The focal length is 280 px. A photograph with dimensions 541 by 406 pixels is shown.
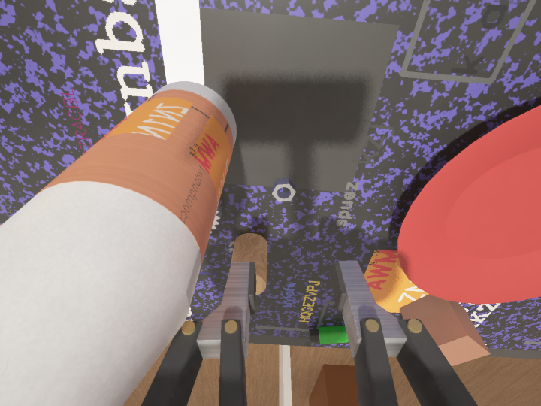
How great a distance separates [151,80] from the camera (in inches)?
5.52

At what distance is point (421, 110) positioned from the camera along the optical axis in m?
0.147

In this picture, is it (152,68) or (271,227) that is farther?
(271,227)

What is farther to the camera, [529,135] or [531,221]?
[531,221]

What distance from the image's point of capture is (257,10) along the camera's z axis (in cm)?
12.2

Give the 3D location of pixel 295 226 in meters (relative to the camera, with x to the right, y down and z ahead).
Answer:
(0.018, 0.017, 0.198)

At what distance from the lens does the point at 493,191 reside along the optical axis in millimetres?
171

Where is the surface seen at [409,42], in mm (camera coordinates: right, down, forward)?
(63, -73, 128)

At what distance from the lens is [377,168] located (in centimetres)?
16.8

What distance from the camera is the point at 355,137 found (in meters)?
0.156

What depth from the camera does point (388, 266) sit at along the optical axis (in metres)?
0.221

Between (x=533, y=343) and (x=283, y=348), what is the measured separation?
1.262 m

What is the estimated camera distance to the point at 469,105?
0.475 feet

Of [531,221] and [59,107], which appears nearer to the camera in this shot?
[59,107]

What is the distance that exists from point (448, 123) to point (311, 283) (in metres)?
0.151

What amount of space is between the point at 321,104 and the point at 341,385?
8.090ft

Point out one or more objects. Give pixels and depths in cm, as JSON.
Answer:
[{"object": "plate", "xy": [480, 220], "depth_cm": 18.6}, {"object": "nut", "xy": [283, 195], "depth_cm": 17.8}, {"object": "cylinder", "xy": [252, 252], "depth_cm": 18.8}, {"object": "plug", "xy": [329, 334], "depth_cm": 26.8}, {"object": "bottle", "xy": [112, 253], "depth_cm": 5.6}, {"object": "block", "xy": [448, 328], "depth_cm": 21.6}]

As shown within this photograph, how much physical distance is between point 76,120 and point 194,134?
0.095 meters
